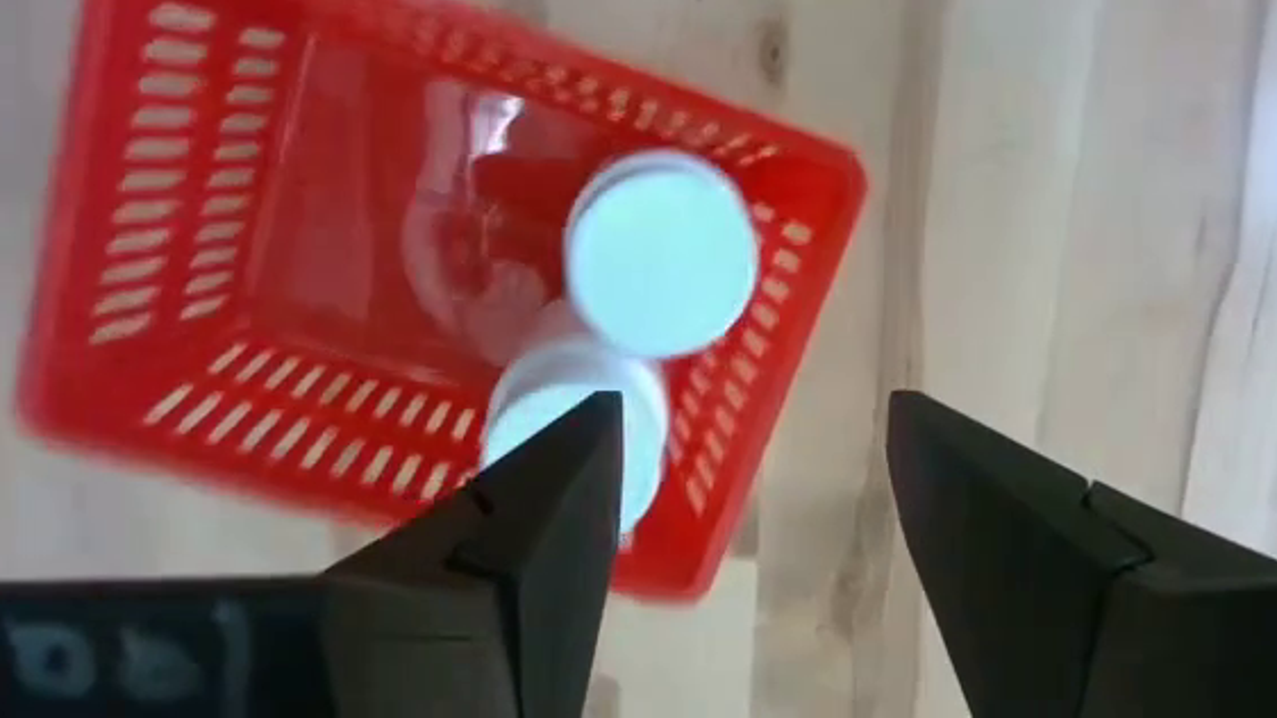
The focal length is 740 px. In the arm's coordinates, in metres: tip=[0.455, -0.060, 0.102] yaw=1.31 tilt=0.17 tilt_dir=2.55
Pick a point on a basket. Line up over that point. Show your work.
Basket: pixel (203, 373)
Going straight down, the gripper lands at: (719, 299)
Error right in the picture: about -0.132 m
Error up in the picture: about -0.013 m
Picture right, in the arm's axes = (cos(yaw), sin(yaw)) = (cos(1.31), sin(1.31)) = (0.258, 0.966)
Picture up, in the arm's axes = (-sin(yaw), cos(yaw)) = (-0.966, 0.258)
Move = error right * picture right + error up * picture up = -0.132 * (0.258, 0.966) + (-0.013) * (-0.966, 0.258) = (-0.021, -0.131) m
Target = tip + move = (0.455, -0.060) + (-0.021, -0.131) = (0.434, -0.191) m
Distance to move = sqrt((-0.021)^2 + (-0.131)^2) = 0.133 m
Lined up before the move (within 0.02 m)? 0.133 >= 0.02, so no
